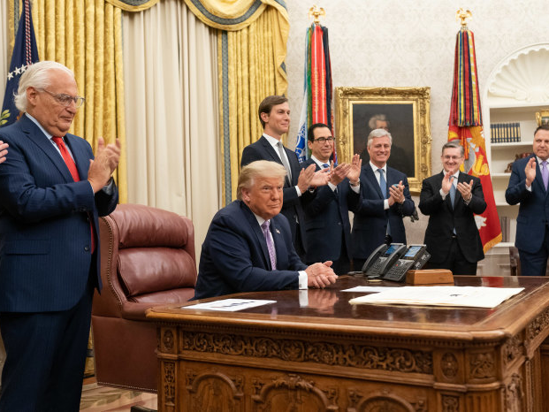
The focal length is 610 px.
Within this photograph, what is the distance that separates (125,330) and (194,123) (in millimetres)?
3102

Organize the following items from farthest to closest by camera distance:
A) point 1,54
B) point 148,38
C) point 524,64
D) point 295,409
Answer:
point 524,64 → point 148,38 → point 1,54 → point 295,409

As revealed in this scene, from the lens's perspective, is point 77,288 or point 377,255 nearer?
point 77,288

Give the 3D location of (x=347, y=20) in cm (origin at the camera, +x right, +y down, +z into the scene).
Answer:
(79, -199, 656)

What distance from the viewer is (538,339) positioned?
2.10 meters

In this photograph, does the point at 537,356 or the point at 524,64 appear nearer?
the point at 537,356

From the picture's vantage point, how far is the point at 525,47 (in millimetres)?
6219

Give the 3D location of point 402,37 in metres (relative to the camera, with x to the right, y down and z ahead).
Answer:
(1.38, -1.81, 6.55)

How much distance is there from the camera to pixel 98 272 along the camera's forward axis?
251 centimetres

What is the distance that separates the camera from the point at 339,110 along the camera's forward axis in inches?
253

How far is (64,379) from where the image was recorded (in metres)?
2.45

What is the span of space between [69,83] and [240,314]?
1.27 m

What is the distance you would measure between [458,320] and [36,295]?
1.52m

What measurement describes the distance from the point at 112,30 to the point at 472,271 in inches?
138

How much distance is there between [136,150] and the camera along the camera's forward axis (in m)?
5.32

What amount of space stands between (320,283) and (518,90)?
4863mm

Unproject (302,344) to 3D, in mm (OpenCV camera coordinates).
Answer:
(78, 383, 1692)

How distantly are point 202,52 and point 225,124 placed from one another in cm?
71

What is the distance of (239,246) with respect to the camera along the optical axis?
258 cm

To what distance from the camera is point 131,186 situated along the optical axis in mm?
5334

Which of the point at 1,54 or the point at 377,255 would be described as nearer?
the point at 377,255

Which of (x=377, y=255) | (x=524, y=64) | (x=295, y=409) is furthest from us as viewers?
(x=524, y=64)

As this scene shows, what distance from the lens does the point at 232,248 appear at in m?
2.56
